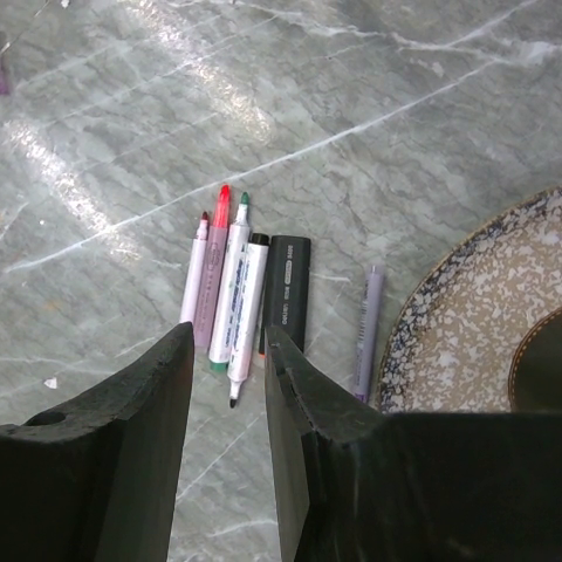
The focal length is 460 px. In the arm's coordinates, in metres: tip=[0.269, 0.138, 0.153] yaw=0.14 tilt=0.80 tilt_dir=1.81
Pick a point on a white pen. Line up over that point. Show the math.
White pen: pixel (230, 293)
Spot straight below the gripper: (257, 291)
Gap right in the picture ≈ -0.017 m
Gap up in the picture ≈ -0.002 m
Picture right, in the arm's axes = (cos(yaw), sin(yaw)) = (cos(0.14), sin(0.14)) = (0.990, 0.140)
Picture up, in the arm's axes = (-sin(yaw), cos(yaw)) = (-0.140, 0.990)
Move = gap right × picture right + gap up × picture up = -0.017 × (0.990, 0.140) + (-0.002) × (-0.140, 0.990) = (-0.017, -0.004) m
Goal = tip + move = (0.269, 0.138) + (-0.017, -0.004) = (0.252, 0.134) m
Distance to move = √((-0.017)² + (-0.004)²) = 0.017 m
Lined up to begin with (within 0.02 m)? 0.017 < 0.02, so yes
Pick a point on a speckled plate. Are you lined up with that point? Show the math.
Speckled plate: pixel (536, 260)
Spot straight below the gripper: (257, 291)
Gap right in the picture ≈ 0.162 m
Gap up in the picture ≈ 0.020 m
Picture right, in the arm's axes = (cos(yaw), sin(yaw)) = (cos(0.14), sin(0.14)) = (0.990, 0.140)
Picture up, in the arm's axes = (-sin(yaw), cos(yaw)) = (-0.140, 0.990)
Move = gap right × picture right + gap up × picture up = 0.162 × (0.990, 0.140) + 0.020 × (-0.140, 0.990) = (0.158, 0.042) m
Goal = tip + move = (0.269, 0.138) + (0.158, 0.042) = (0.427, 0.180) m
Distance to move = √(0.158² + 0.042²) = 0.163 m
Lined up (within 0.02 m)? 0.163 ≥ 0.02, so no
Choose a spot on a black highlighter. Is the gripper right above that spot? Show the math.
Black highlighter: pixel (287, 269)
Spot straight below the gripper: (257, 291)
Gap right in the picture ≈ 0.018 m
Gap up in the picture ≈ 0.013 m
Picture right, in the arm's axes = (cos(yaw), sin(yaw)) = (cos(0.14), sin(0.14)) = (0.990, 0.140)
Picture up, in the arm's axes = (-sin(yaw), cos(yaw)) = (-0.140, 0.990)
Move = gap right × picture right + gap up × picture up = 0.018 × (0.990, 0.140) + 0.013 × (-0.140, 0.990) = (0.016, 0.015) m
Goal = tip + move = (0.269, 0.138) + (0.016, 0.015) = (0.285, 0.153) m
Distance to move = √(0.016² + 0.015²) = 0.022 m
Lined up (within 0.02 m)? 0.022 ≥ 0.02, so no
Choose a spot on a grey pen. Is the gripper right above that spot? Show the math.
Grey pen: pixel (376, 274)
Spot straight below the gripper: (257, 291)
Gap right in the picture ≈ 0.070 m
Gap up in the picture ≈ 0.010 m
Picture right, in the arm's axes = (cos(yaw), sin(yaw)) = (cos(0.14), sin(0.14)) = (0.990, 0.140)
Picture up, in the arm's axes = (-sin(yaw), cos(yaw)) = (-0.140, 0.990)
Move = gap right × picture right + gap up × picture up = 0.070 × (0.990, 0.140) + 0.010 × (-0.140, 0.990) = (0.068, 0.020) m
Goal = tip + move = (0.269, 0.138) + (0.068, 0.020) = (0.337, 0.158) m
Distance to move = √(0.068² + 0.020²) = 0.071 m
Lined up (within 0.02 m)? 0.071 ≥ 0.02, so no
